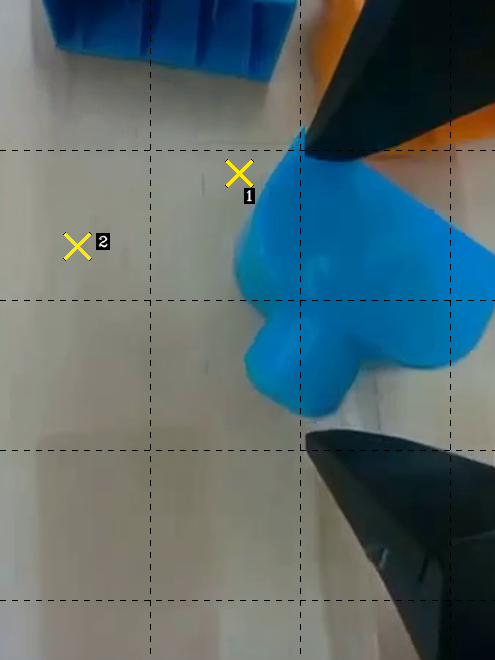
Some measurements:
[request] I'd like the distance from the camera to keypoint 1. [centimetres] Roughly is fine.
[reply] 14 centimeters
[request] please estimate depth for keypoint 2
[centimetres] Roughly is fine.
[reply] 13 centimeters
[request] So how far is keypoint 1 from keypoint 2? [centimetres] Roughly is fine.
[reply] 5 centimeters
